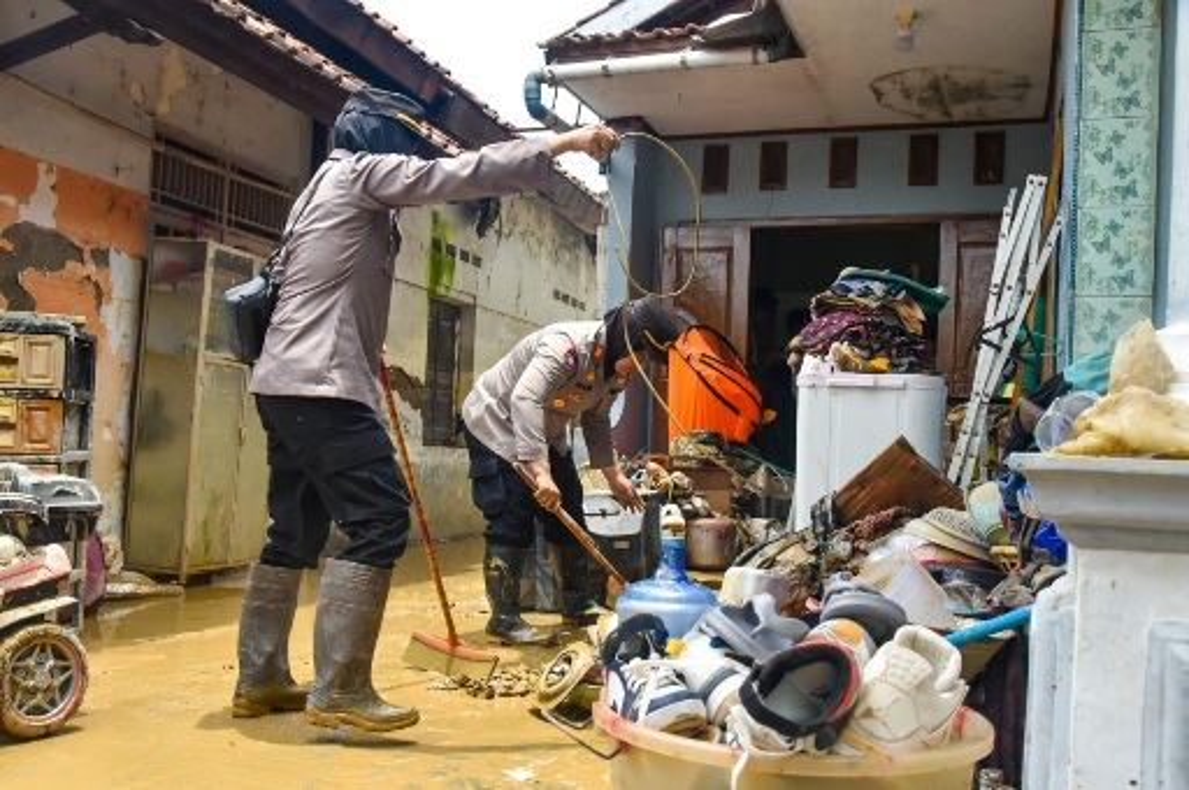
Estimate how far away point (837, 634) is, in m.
1.765
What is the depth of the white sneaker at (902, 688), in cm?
162.3
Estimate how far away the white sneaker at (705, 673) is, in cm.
187.5
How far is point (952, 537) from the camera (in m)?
4.098
